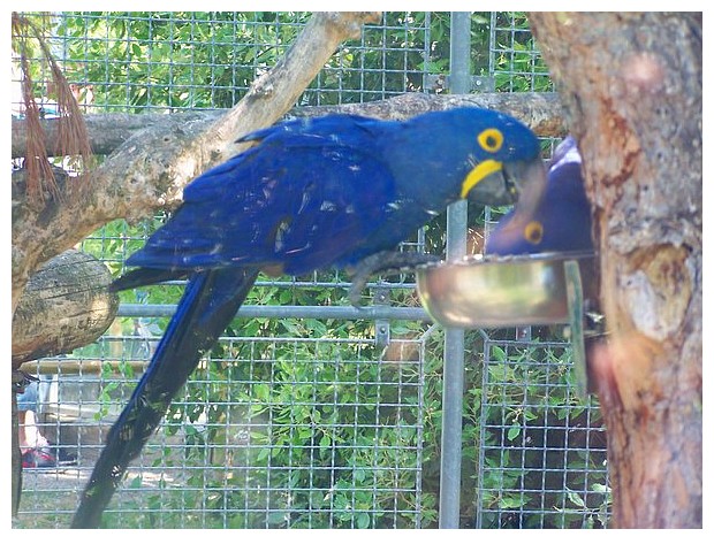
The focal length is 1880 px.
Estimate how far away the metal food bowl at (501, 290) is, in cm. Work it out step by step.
Edges: (418, 296), (566, 288)
True size: about 17.8 cm
Size in pixels = sqrt((566 - 418)^2 + (296 - 288)^2) = 148 px
Distance = focal length * true size / size in pixels = 1880 * 17.8 / 148 = 226.1 cm
